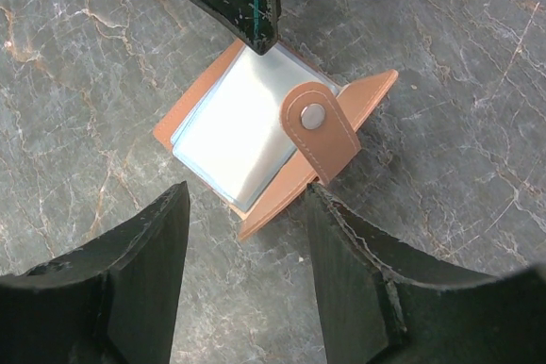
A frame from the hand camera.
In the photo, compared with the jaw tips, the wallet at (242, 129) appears higher.
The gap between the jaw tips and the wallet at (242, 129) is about 10.4 cm.
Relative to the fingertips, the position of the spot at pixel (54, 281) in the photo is lower.
